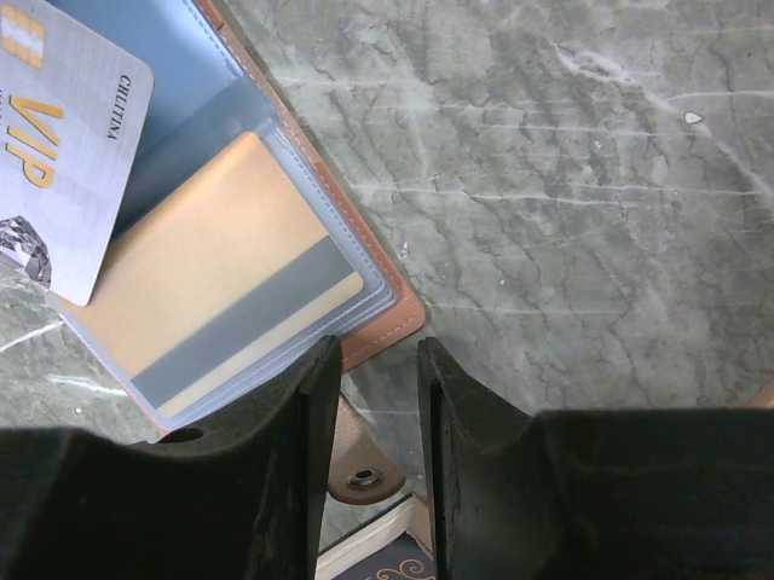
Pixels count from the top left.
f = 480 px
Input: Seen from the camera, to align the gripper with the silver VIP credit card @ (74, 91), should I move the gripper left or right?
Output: Left
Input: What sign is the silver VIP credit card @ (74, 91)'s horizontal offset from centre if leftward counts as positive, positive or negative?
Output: Positive
